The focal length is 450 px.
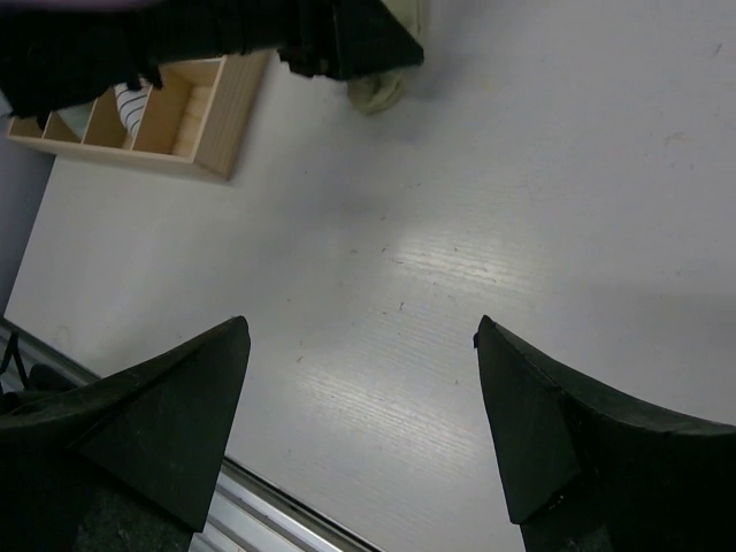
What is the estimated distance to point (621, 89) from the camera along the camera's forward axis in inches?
12.47

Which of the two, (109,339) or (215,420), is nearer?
(215,420)

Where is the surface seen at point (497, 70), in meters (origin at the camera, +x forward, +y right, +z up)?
(0.365, 0.098, 0.165)

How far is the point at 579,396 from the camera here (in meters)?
0.08

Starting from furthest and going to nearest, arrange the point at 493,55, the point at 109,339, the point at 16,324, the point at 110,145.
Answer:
the point at 16,324
the point at 110,145
the point at 109,339
the point at 493,55

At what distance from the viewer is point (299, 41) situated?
322 millimetres

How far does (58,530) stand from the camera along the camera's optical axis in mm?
66

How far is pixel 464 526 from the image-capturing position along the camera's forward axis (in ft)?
1.03

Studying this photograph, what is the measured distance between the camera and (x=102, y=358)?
54.4 centimetres

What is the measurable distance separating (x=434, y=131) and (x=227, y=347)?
0.30 meters

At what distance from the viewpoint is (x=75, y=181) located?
2.135 ft

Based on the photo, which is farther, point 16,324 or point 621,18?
point 16,324

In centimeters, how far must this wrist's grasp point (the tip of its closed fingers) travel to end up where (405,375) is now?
21.6

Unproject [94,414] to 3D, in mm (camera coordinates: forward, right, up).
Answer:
(72, -45, -23)

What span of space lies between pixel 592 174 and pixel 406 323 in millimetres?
175

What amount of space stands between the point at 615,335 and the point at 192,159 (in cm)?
40.5

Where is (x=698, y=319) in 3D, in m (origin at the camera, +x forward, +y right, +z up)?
(0.271, 0.195, -0.027)

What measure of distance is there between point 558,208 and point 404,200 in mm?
124

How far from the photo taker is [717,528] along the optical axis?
0.158 feet

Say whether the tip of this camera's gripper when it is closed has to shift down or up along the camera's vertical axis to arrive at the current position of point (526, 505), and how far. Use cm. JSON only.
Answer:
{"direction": "down", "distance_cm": 3.3}

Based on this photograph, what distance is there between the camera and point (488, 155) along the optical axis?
1.166 ft

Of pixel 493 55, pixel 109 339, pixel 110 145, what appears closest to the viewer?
pixel 493 55

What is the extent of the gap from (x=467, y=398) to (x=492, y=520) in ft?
0.27

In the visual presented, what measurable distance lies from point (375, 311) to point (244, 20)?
234 mm

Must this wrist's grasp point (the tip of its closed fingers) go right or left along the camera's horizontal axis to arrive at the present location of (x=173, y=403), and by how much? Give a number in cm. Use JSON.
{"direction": "left", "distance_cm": 3.8}

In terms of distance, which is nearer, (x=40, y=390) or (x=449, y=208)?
(x=449, y=208)

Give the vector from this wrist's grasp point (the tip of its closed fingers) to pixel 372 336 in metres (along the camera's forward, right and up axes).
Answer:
(0.225, 0.001, -0.033)
